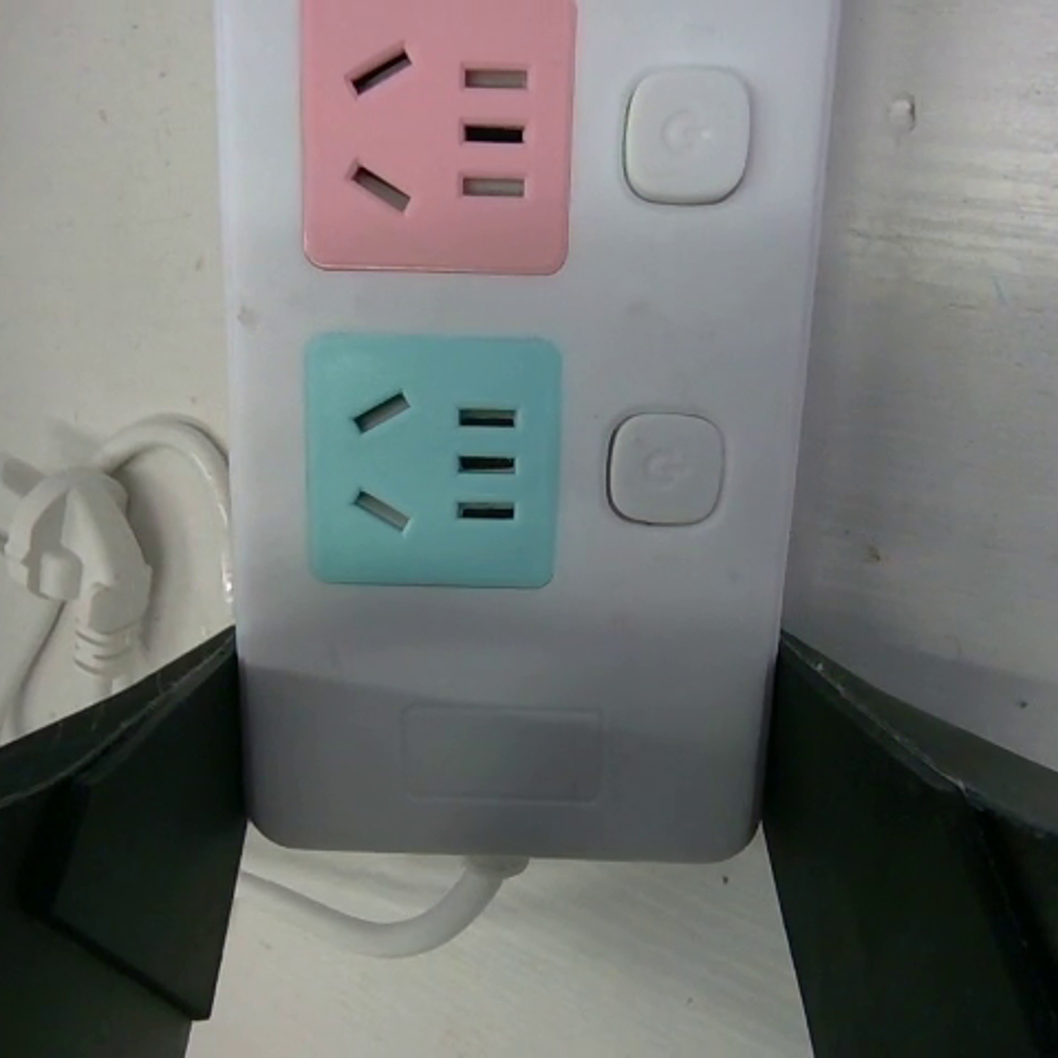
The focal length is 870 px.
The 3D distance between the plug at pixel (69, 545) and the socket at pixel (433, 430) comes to 14.3 cm.
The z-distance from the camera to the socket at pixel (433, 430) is 11.7 cm.
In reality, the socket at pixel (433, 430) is 3.4 cm wide.
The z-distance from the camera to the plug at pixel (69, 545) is 21.7 cm.
